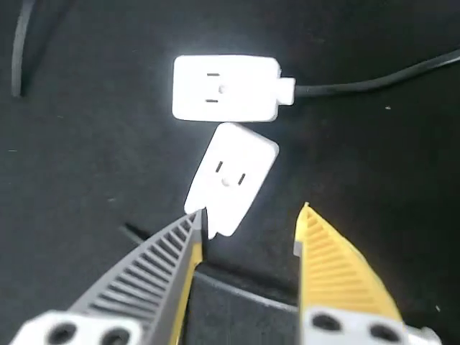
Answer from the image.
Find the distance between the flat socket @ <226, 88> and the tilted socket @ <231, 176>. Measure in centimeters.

About 4.2 cm

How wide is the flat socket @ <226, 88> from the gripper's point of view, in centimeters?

About 3.1 cm

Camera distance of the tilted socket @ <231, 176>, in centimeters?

About 15.3 cm

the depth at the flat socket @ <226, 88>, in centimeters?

About 15.4 cm

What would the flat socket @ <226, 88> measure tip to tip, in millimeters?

About 59 mm

